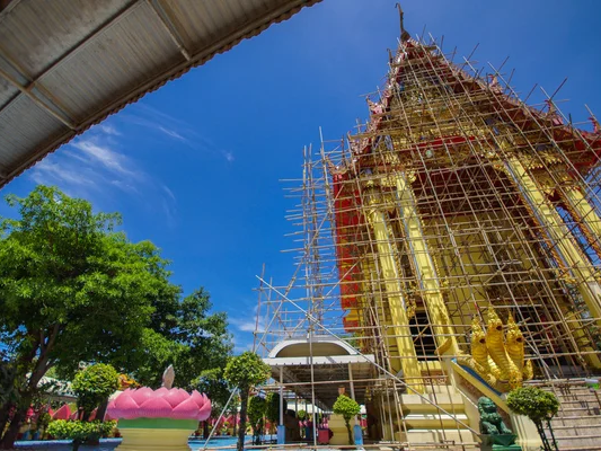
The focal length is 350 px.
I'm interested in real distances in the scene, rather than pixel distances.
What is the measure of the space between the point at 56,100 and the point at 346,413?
30.6 feet

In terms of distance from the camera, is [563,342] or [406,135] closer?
[563,342]

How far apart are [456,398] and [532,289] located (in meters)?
6.98

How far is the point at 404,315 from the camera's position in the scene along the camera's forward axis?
11.0 m

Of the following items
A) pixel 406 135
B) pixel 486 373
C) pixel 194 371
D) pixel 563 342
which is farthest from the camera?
pixel 194 371

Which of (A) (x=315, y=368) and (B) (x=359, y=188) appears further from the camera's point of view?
(B) (x=359, y=188)

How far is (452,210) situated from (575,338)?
608cm

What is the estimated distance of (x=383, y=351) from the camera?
11168 millimetres

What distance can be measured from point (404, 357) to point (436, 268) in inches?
181

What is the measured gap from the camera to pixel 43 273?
34.8 feet

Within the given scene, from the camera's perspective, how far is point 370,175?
45.4 ft

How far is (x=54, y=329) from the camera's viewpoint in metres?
11.2

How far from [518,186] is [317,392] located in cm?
1111

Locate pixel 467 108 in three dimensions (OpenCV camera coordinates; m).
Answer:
(6.86, -4.81, 14.82)

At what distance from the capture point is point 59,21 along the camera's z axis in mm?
2704

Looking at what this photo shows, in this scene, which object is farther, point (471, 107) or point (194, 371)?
point (194, 371)

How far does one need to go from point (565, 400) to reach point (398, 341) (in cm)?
395

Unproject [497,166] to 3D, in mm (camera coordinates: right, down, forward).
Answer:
(7165, -2152, 13123)

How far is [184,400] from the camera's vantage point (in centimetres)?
321

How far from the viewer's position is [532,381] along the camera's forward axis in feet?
27.3

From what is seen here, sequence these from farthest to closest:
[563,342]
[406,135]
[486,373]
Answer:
[406,135], [563,342], [486,373]

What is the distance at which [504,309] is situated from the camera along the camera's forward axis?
13930mm

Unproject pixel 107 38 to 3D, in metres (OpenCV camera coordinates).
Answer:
(-1.61, -1.56, 2.89)
